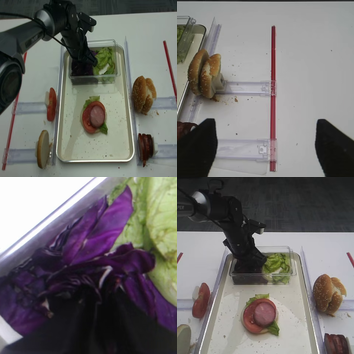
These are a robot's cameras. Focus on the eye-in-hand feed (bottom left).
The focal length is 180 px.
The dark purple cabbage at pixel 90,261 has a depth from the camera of eleven centimetres.
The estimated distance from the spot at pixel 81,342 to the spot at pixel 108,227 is seven centimetres.
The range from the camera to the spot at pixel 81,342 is nine centimetres.
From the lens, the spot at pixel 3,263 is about ten centimetres away.
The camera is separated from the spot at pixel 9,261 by ten centimetres.
